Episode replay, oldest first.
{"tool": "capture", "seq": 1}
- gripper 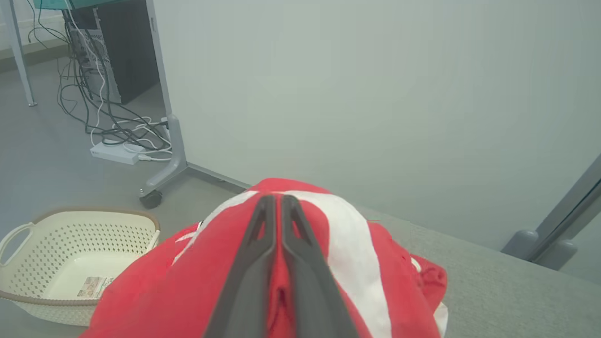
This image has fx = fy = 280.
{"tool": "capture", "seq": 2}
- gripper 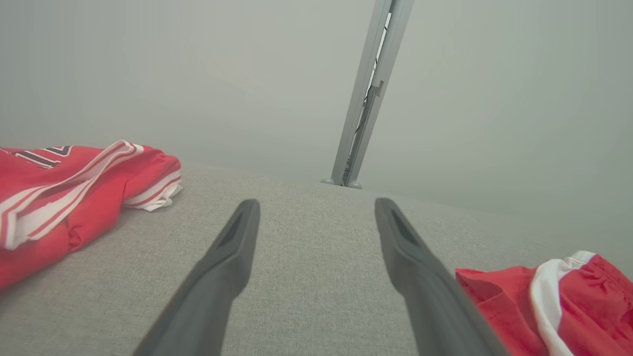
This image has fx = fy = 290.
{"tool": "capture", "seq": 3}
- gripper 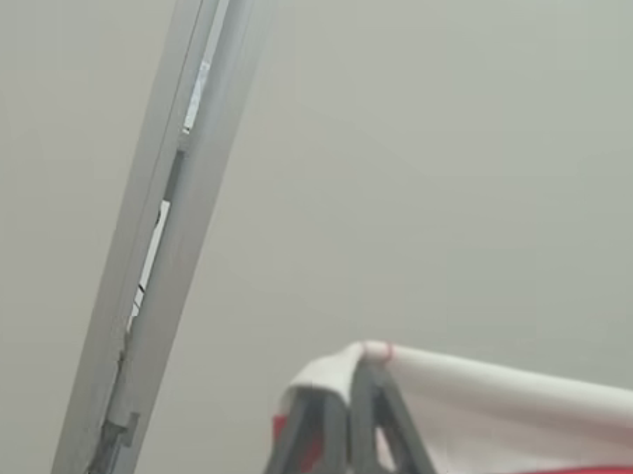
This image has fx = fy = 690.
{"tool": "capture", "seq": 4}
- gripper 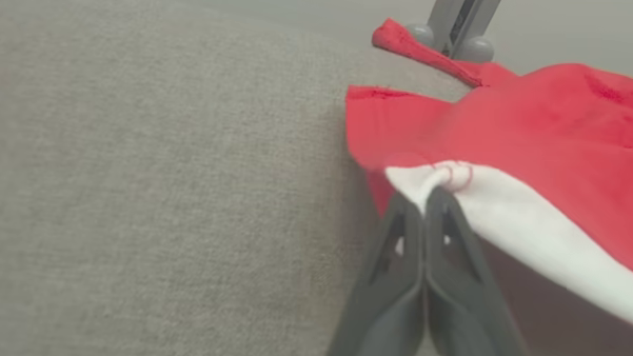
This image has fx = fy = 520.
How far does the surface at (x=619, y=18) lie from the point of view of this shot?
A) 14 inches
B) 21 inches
B
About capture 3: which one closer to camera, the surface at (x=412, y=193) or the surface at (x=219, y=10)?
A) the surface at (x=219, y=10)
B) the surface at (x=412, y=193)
A
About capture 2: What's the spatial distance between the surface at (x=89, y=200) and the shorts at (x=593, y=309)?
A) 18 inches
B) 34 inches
A
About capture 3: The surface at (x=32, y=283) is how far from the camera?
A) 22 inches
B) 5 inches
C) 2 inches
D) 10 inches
A
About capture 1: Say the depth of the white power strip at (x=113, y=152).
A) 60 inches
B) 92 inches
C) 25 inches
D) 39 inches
D
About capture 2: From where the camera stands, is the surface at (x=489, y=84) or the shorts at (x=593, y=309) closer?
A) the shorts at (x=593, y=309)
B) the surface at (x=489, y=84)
A
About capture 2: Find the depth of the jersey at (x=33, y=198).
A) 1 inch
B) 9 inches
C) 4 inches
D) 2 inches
B
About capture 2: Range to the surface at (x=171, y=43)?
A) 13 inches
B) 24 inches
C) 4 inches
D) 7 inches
B
